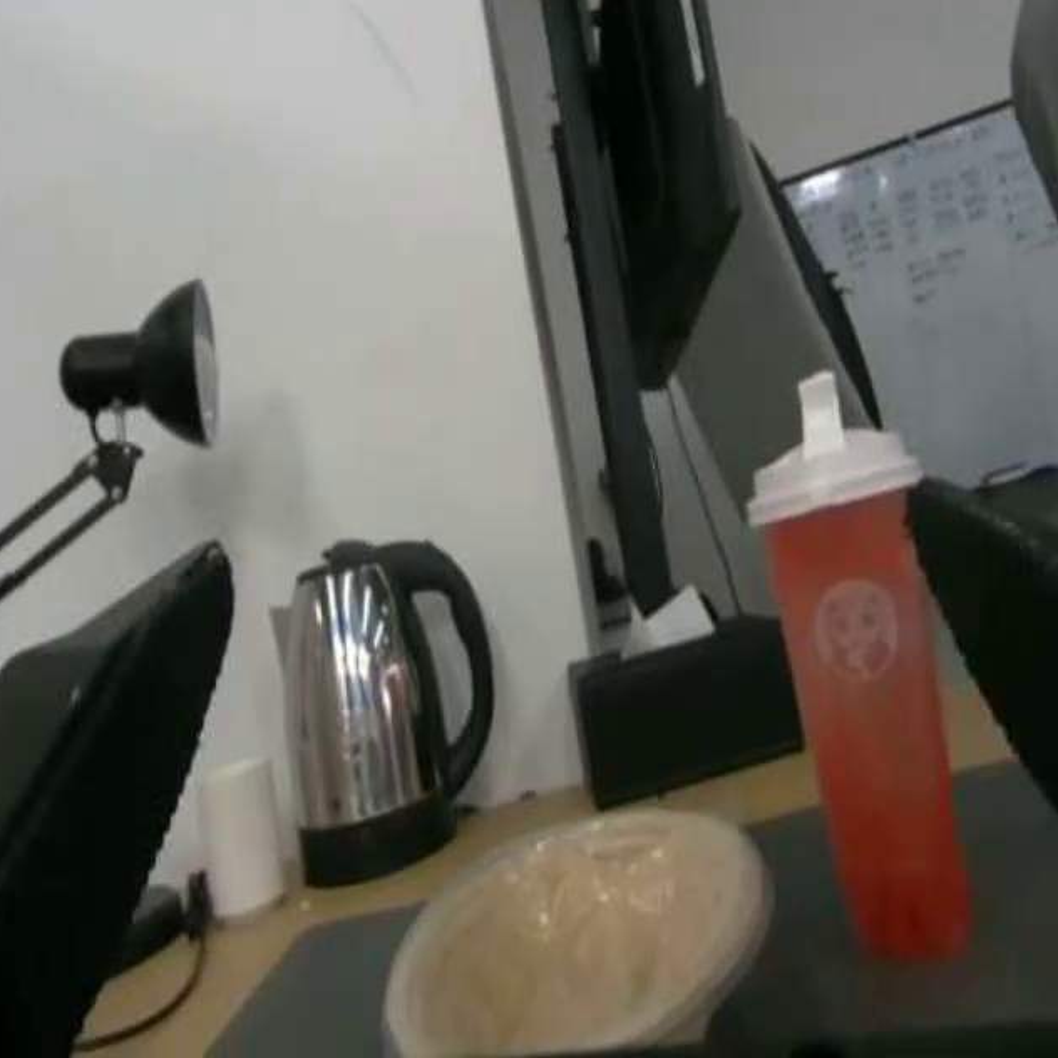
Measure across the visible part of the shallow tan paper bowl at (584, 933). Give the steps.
Real size ~ 15.3 cm
Edge pixels: (399, 947), (770, 919)
Apparent size = sqrt((770 - 399)**2 + (947 - 919)**2) = 372 px
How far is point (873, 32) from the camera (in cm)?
291.6
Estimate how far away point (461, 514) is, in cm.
91.2
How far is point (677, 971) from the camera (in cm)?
37.0
